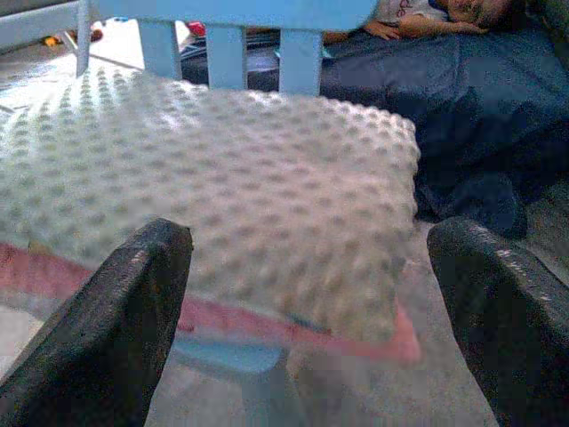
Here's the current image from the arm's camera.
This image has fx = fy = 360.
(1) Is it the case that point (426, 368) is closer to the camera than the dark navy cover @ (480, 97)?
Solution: yes
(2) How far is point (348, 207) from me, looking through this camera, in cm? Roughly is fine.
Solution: 24 cm
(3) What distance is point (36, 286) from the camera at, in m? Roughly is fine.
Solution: 0.27 m
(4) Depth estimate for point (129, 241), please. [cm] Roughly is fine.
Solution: 8 cm
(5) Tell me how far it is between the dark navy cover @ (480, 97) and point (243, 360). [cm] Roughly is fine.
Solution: 68 cm
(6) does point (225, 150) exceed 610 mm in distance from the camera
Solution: no
